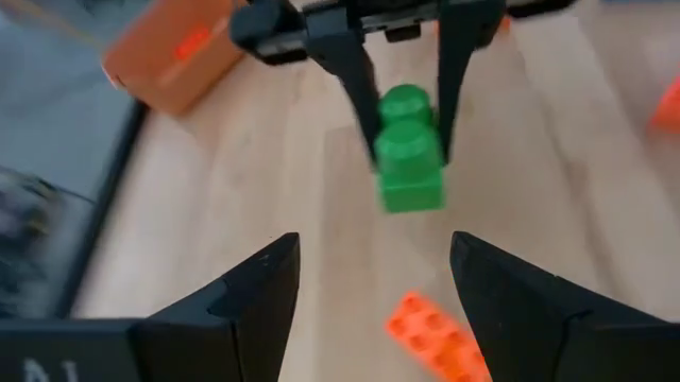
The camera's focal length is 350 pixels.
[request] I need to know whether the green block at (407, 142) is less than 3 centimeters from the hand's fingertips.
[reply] nope
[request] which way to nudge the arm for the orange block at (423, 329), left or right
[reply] That's right.
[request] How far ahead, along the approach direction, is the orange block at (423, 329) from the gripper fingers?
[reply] 7 centimeters along the approach axis.
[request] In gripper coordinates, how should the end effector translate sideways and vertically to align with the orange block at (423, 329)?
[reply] You'd move 4 centimeters to the right and 9 centimeters down.
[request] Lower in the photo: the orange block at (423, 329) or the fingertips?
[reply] In the photo, the orange block at (423, 329) appears lower than the fingertips.
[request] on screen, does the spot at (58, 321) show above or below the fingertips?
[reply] The spot at (58, 321) appears below the fingertips in the photo.
